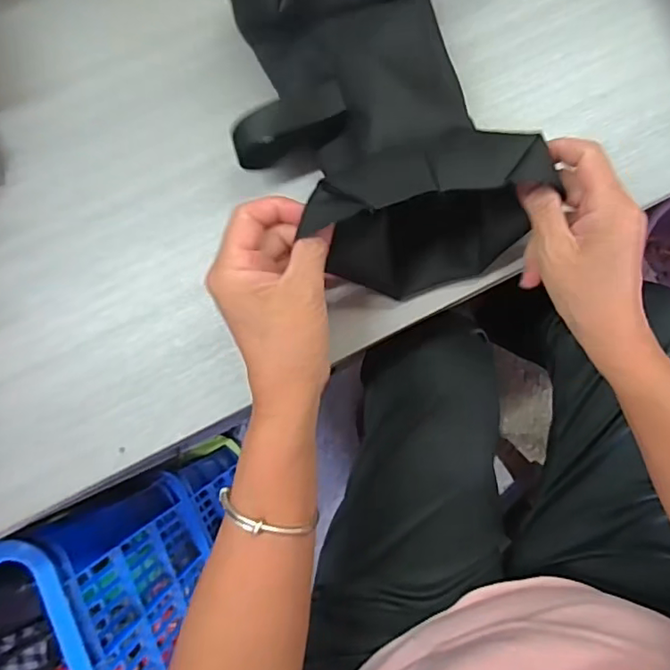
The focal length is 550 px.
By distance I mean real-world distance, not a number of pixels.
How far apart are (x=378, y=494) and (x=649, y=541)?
0.226 m

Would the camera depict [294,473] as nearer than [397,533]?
Yes

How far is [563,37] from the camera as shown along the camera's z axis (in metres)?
0.392

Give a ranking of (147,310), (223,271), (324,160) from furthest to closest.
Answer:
1. (147,310)
2. (324,160)
3. (223,271)

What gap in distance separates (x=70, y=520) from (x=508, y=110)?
59.6 centimetres

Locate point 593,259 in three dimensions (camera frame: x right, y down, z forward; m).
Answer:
(0.155, -0.045, 0.306)

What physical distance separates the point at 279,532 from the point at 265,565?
0.022 metres

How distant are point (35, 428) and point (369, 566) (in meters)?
0.269

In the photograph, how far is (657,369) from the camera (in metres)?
0.315

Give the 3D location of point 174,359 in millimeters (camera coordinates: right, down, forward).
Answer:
(-110, 14, 423)

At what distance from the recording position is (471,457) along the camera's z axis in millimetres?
486

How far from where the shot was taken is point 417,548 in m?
0.478

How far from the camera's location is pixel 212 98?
0.426 meters

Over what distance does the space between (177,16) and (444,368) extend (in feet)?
1.164

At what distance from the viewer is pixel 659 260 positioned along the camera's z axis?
1055 mm

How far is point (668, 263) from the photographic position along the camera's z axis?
41.24 inches

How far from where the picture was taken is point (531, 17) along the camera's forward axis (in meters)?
0.397

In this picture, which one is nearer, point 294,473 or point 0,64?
point 294,473

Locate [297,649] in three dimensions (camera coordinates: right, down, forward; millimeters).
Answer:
(-19, 198, 390)

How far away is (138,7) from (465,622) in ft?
1.740

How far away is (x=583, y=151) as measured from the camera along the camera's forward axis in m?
0.308

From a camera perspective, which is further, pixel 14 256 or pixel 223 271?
pixel 14 256

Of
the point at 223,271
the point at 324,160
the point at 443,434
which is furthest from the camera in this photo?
the point at 443,434
